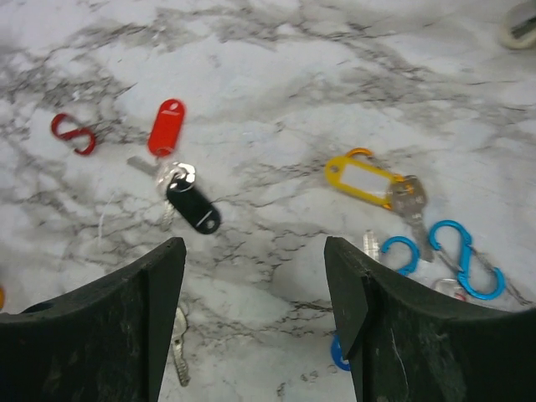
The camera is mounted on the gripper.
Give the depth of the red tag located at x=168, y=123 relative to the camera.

25.5 cm

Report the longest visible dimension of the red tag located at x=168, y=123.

4.8 cm

